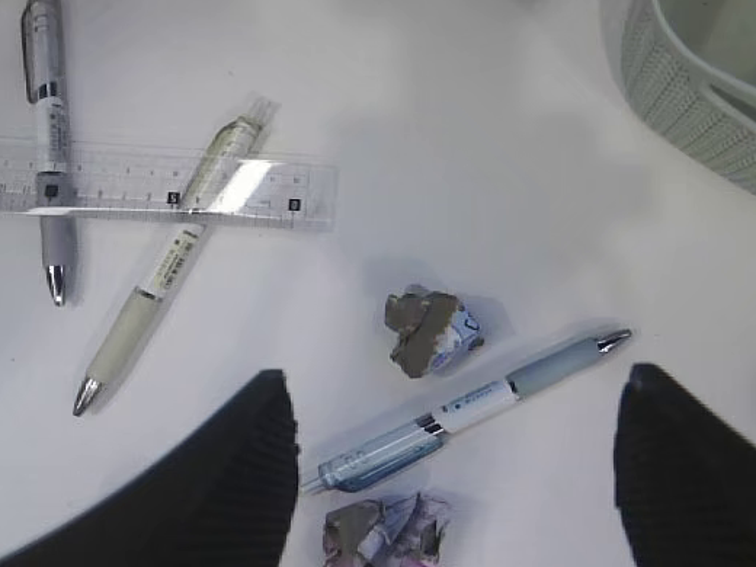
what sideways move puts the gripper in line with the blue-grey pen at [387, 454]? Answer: Left: 2.4 cm
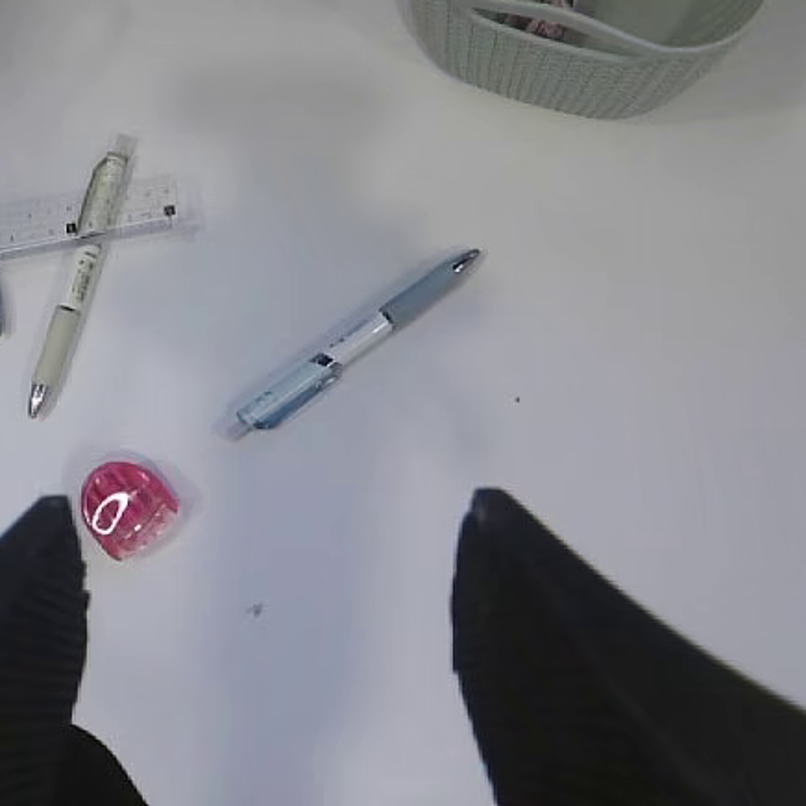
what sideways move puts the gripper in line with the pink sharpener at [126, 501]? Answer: Left: 5.7 cm
